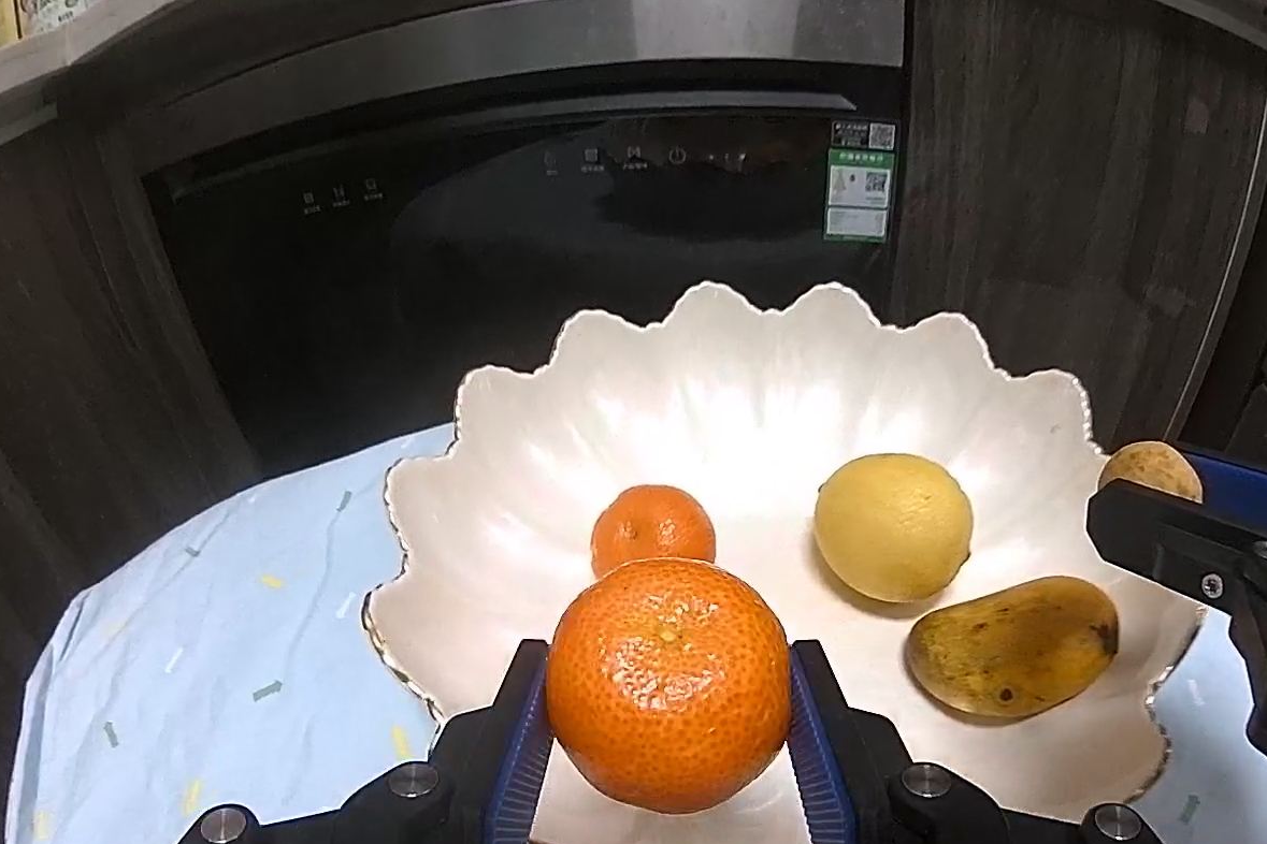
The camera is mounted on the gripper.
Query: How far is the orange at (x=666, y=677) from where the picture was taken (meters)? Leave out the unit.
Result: 0.097
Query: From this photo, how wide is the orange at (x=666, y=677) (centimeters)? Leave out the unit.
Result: 3.9
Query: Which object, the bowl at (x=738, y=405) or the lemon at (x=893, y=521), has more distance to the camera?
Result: bowl
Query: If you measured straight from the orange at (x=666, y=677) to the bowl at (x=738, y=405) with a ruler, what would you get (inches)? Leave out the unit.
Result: 9.0
